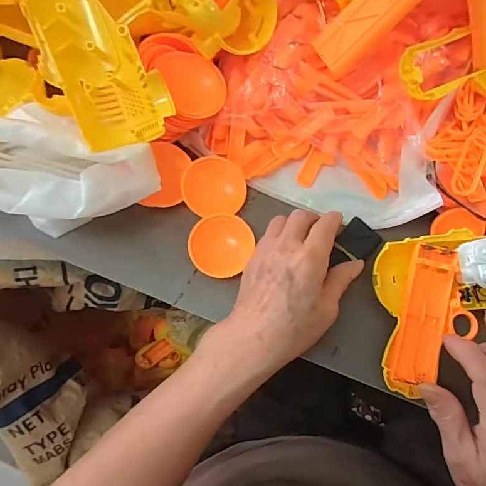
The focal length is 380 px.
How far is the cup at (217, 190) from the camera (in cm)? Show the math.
Endpoints: (180, 187), (246, 187)
Real size ≈ 5.8 cm
Apparent size = 246 - 180 = 66 px
Depth = focal length × real size / apparent size = 380 × 5.8 / 66 = 33.4 cm
